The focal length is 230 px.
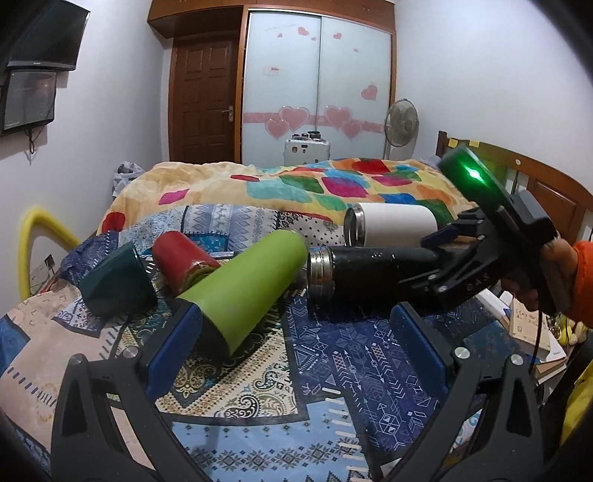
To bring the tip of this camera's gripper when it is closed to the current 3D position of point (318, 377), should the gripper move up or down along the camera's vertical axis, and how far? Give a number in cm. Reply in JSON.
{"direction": "down", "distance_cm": 7.8}

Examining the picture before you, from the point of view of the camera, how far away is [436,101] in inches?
52.91

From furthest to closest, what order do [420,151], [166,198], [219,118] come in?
1. [219,118]
2. [420,151]
3. [166,198]

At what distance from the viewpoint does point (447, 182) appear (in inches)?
37.67

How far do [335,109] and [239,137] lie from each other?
944mm

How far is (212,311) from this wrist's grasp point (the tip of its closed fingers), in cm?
6.5

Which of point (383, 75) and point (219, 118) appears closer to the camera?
point (383, 75)

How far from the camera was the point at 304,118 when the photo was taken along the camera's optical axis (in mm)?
1920

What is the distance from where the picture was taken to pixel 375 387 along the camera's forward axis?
14.8 centimetres

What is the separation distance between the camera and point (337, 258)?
220 mm

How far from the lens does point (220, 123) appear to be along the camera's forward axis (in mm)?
2311

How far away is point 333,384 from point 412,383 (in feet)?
0.230

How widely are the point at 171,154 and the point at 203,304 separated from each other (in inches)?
113.07

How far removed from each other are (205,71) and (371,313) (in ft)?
9.546

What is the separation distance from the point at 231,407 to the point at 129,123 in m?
2.254

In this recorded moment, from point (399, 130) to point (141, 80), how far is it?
2452mm

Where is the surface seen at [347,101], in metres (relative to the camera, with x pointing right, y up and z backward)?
(0.485, 1.327, -1.878)

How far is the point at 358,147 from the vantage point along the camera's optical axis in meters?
2.104

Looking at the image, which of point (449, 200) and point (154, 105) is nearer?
point (449, 200)

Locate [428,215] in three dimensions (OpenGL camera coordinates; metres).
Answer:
(0.202, 0.036, -0.308)

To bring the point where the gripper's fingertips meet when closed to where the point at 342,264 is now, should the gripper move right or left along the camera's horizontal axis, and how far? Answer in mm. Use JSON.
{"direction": "right", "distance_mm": 44}

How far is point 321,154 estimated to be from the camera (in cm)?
171.2

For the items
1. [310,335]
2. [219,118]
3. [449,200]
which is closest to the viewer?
[310,335]

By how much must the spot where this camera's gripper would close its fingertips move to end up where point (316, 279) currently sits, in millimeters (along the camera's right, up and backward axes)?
(19, -4, -88)

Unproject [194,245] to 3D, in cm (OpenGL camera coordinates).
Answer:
(-12.4, -0.8, -25.5)

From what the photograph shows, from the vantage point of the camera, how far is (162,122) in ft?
6.979

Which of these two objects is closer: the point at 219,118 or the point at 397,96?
the point at 397,96
